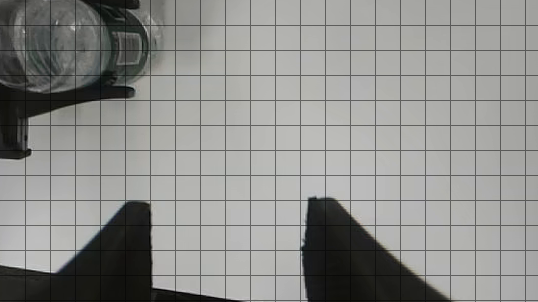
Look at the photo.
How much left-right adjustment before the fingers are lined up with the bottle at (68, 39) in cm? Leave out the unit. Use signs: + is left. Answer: 8.7
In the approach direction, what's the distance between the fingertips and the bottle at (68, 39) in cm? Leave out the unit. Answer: 18.4
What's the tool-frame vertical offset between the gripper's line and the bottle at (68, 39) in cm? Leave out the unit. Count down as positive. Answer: -0.3
